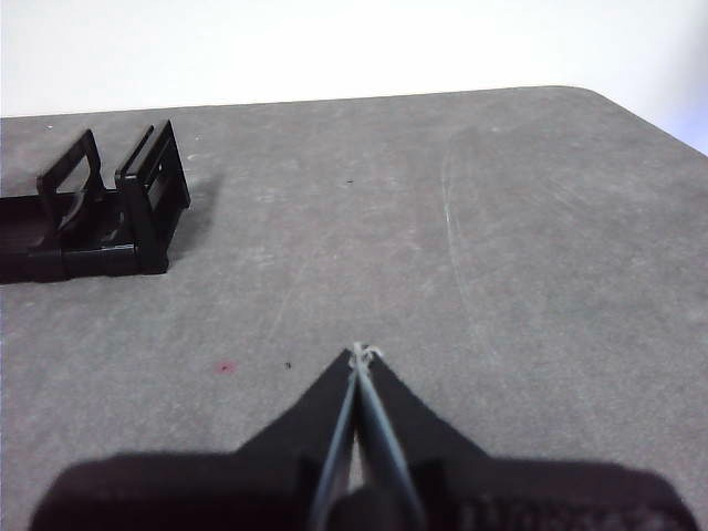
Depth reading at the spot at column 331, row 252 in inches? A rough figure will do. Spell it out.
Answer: fifteen inches
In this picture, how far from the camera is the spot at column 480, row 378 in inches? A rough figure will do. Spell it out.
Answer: eleven inches
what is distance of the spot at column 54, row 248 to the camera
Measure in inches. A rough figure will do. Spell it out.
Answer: fourteen inches
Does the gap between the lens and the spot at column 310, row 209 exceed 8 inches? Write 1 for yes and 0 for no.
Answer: 1
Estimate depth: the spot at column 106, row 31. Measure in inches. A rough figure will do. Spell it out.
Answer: twenty-six inches
